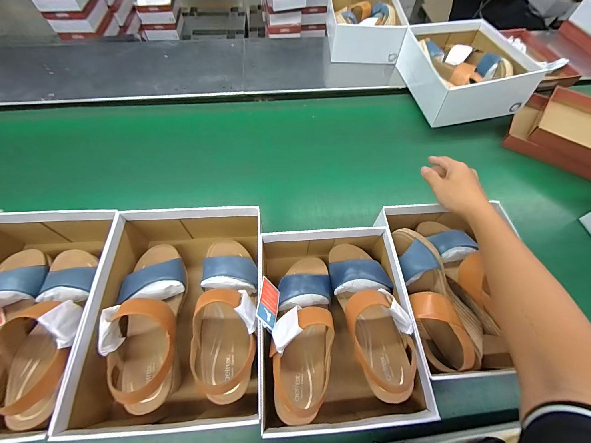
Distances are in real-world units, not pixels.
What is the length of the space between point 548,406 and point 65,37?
2255mm

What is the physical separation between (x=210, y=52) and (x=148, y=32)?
1539 mm

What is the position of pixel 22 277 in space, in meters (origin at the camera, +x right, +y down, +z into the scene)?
(-0.442, 0.091, 0.423)

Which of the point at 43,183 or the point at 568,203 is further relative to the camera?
the point at 43,183

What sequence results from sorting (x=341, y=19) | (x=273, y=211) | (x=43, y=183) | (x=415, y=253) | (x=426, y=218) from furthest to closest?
(x=43, y=183) > (x=341, y=19) > (x=273, y=211) > (x=426, y=218) > (x=415, y=253)

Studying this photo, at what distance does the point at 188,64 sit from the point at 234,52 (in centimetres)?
15.6

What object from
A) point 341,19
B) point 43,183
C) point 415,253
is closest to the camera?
point 415,253

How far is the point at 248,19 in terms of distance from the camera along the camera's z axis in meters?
2.26

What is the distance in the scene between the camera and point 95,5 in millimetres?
1463

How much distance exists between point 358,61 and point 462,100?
1.193 feet

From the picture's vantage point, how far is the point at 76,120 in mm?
728

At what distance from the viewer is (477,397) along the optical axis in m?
0.41

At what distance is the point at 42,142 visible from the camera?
0.91 meters

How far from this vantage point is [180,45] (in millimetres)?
862

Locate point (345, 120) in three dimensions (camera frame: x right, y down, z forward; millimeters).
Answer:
(140, -281, 728)

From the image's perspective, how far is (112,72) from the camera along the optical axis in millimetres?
783

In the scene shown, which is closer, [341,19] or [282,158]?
[282,158]

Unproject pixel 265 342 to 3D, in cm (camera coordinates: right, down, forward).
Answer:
(-4.1, 16.7, 35.9)

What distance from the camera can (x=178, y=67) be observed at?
2.614 ft

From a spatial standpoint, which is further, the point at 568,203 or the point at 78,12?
the point at 78,12

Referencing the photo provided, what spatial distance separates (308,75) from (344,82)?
0.483 feet

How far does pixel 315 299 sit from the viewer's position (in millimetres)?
415

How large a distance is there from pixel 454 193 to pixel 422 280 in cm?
15.0
